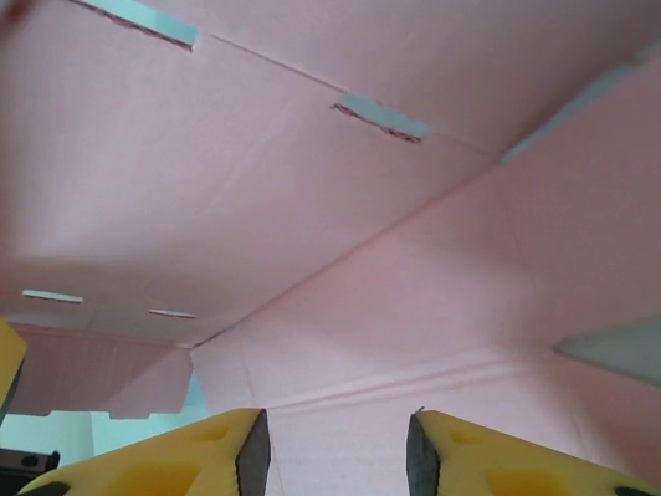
Operator: Which is closest to the camera between point (358, 364) and point (629, 450)? Tell me briefly.
Robot: Depth-wise, of point (358, 364) and point (629, 450), the nearer is point (629, 450).
Operator: Point (68, 282) or point (316, 96): which one is nearer the camera? Tell me briefly.
Robot: In the comparison between point (68, 282) and point (316, 96), the closer to the camera is point (316, 96).
Operator: What's the camera's distance to point (377, 110)? Use millimeters. Tell me briefly.
Robot: The depth of point (377, 110) is 91 millimetres.
Operator: Compute the depth of point (426, 382) in camera coordinates. Use millimeters. Tell me briefly.
Robot: Along the camera's viewing axis, point (426, 382) is 124 millimetres out.
Operator: How far are point (358, 364) and point (377, 110) from each other? Use millimeters. Tell me briefly.
Robot: Point (377, 110) lies at a distance from point (358, 364) of about 82 millimetres.
